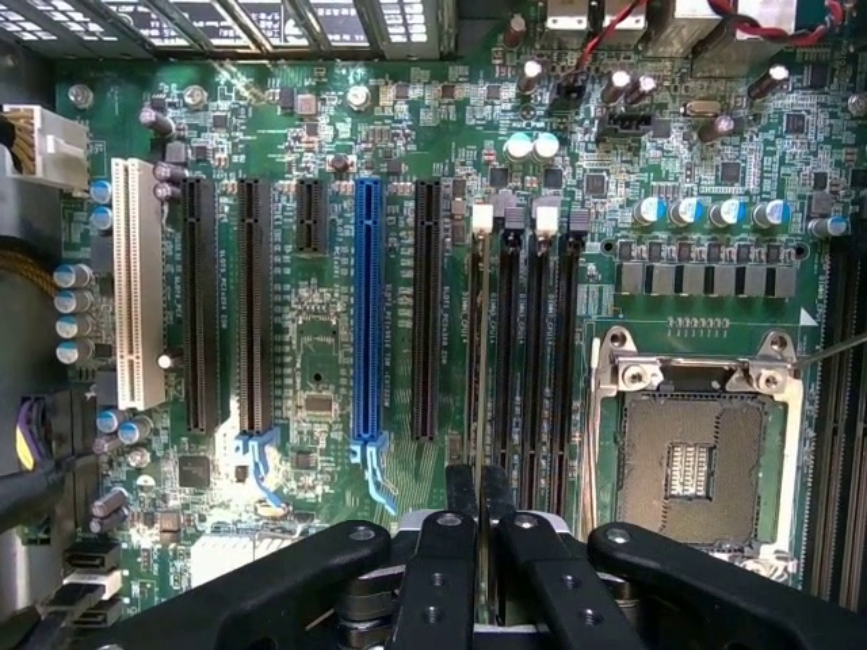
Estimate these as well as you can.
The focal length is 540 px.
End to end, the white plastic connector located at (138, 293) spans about 8.4 centimeters.
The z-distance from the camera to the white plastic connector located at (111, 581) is 19.8 centimeters.
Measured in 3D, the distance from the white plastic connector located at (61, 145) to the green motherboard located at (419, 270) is 12.3 centimeters.
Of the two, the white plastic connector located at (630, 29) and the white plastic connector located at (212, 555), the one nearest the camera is the white plastic connector located at (630, 29).
